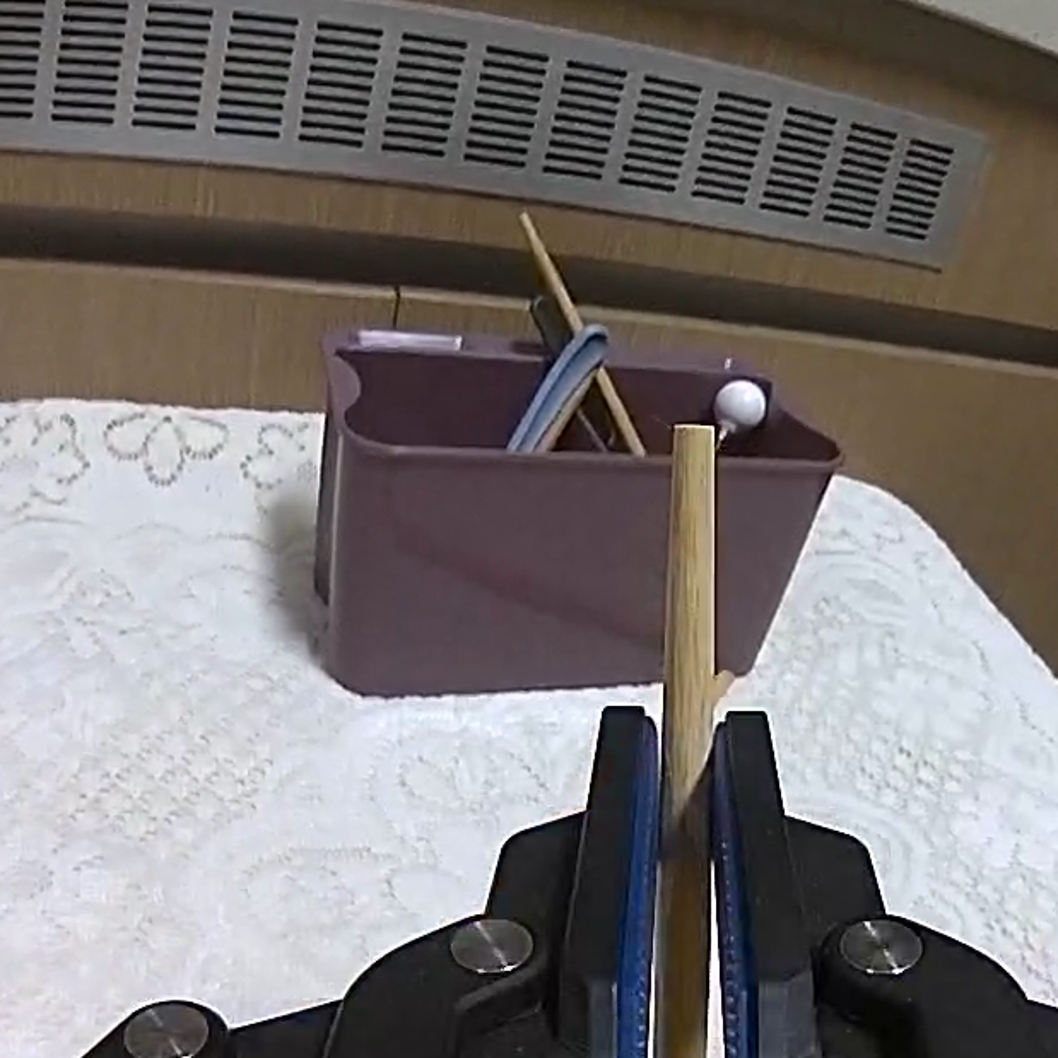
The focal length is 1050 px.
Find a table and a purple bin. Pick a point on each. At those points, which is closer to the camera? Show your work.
Table: at (24, 843), depth ≈ 25.6 cm
Purple bin: at (563, 552), depth ≈ 36.1 cm
Comparison: 25.6 < 36.1
Closer to the camera: table
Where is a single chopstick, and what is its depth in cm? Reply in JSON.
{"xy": [686, 809], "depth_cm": 11.8}
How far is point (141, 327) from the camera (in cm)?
43.7
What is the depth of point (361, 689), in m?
0.36
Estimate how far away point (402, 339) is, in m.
0.39
